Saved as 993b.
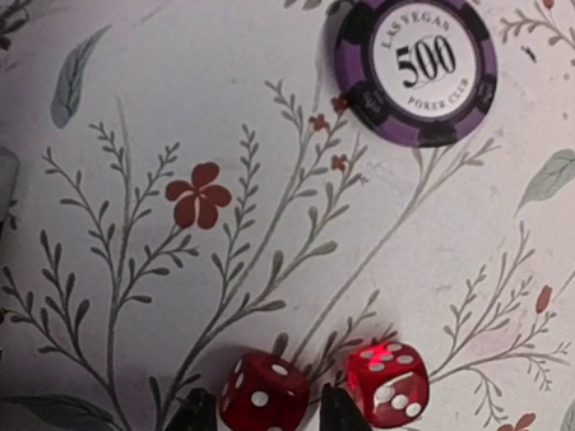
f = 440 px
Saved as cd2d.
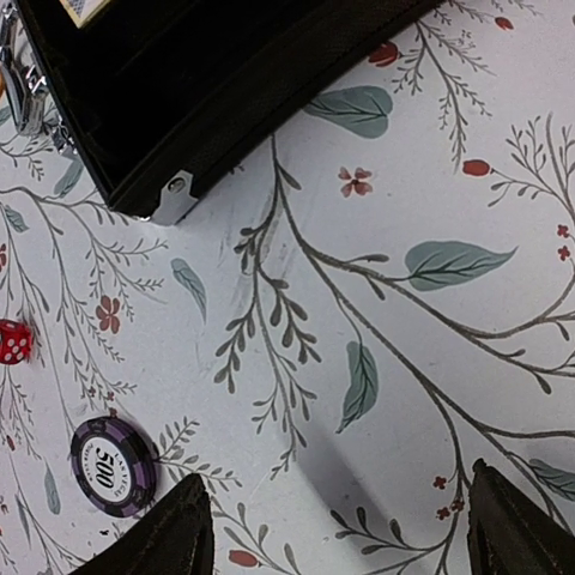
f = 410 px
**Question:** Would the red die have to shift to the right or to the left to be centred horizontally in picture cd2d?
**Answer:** Right

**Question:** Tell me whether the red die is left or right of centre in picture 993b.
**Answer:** Right

